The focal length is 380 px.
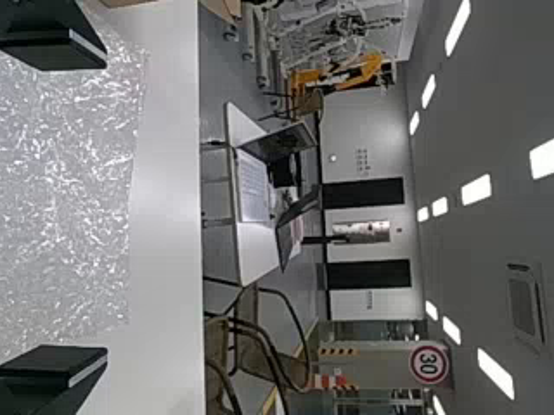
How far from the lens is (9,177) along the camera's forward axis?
0.269m

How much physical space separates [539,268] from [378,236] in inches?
169.89

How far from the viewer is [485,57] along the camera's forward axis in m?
4.340

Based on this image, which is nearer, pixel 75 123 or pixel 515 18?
pixel 75 123

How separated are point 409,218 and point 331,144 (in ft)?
7.238

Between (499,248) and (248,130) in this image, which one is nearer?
(248,130)

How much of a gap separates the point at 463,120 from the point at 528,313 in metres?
2.755

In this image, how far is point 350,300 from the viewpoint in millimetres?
7684

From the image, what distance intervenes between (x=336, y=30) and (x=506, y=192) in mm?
2597

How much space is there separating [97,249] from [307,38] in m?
5.288

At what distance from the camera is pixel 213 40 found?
3.138 metres

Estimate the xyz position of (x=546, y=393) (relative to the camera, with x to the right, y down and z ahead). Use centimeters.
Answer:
(245.7, 170.2, 333.1)

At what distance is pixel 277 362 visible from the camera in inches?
70.11

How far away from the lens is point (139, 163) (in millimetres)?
482

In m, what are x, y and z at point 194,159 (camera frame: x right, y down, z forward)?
(-0.141, -0.082, 0.652)

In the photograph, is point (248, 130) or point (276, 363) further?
point (276, 363)

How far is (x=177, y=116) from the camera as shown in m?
0.600

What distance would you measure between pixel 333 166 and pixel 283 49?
3015mm

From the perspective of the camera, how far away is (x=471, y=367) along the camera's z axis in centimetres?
531.4

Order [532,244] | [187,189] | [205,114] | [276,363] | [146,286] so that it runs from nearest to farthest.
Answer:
[146,286], [187,189], [276,363], [205,114], [532,244]

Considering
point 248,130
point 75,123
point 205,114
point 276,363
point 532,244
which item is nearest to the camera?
point 75,123

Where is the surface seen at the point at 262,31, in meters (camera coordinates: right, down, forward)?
(-0.179, -2.148, 4.572)

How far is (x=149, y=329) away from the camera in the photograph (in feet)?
1.564
